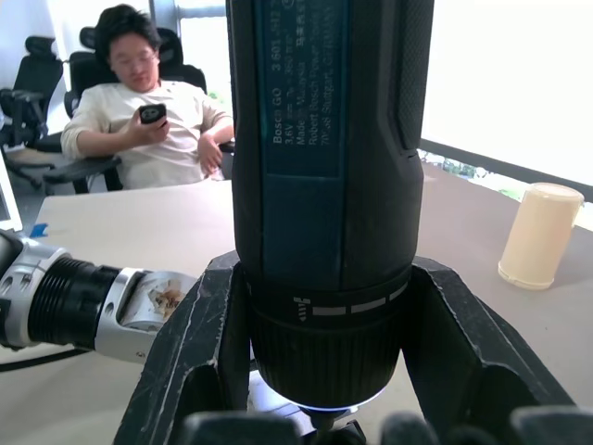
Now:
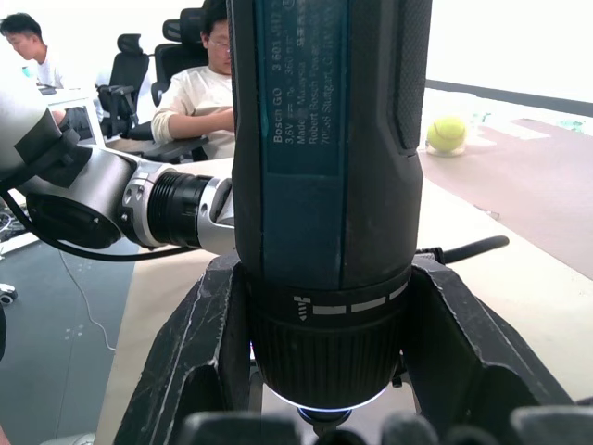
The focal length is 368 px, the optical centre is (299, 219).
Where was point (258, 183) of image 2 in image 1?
on the gripper
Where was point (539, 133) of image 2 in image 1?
[430, 171]
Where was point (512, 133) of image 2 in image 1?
hidden
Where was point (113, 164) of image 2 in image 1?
out of view
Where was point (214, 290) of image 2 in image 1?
on the gripper
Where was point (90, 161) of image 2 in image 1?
out of view
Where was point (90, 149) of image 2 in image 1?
out of view
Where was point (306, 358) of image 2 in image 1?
on the gripper
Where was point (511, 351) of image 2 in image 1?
on the gripper
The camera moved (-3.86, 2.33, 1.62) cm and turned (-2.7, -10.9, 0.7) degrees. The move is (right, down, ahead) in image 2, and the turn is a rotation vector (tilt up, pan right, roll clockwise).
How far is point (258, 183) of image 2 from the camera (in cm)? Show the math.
Same point in image 1: it moves with the camera, so can't triangulate
Depth by eye ≈ 6.6 cm
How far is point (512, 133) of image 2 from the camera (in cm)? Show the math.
Same point in image 1: hidden, so can't triangulate
Depth by eye ≈ 72.9 cm
